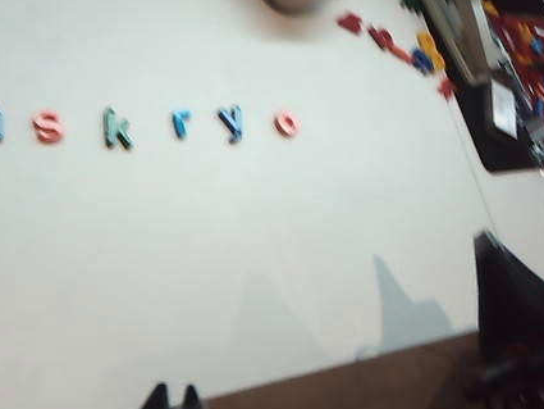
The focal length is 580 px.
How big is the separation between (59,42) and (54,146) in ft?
0.305

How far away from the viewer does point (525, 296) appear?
41.6 centimetres

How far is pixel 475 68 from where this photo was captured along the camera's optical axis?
2.398 feet

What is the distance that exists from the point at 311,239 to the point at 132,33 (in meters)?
0.242

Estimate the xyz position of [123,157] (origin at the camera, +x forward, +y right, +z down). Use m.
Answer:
(0.453, -0.118, -0.038)

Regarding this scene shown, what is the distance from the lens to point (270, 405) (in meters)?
1.263

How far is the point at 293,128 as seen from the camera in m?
0.558

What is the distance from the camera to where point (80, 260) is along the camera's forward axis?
1.340ft

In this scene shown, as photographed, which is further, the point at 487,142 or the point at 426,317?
the point at 487,142

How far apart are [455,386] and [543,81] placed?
973 mm

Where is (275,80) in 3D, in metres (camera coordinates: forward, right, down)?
(0.570, 0.004, -0.123)

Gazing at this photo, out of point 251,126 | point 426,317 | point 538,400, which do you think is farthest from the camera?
point 426,317

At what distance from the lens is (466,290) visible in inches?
24.14

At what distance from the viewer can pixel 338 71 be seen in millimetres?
624

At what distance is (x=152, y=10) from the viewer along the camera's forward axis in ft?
1.695

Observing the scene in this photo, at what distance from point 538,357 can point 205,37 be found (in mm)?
375

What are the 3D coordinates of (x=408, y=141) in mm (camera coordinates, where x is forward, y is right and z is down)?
(646, 149, -69)

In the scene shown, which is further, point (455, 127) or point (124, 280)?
point (455, 127)

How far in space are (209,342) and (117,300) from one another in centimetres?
7.8

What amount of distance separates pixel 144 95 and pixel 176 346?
0.207m

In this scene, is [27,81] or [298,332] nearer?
[27,81]

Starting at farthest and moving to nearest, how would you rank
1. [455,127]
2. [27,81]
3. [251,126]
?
[455,127] > [251,126] > [27,81]

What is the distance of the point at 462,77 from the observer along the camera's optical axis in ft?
2.409
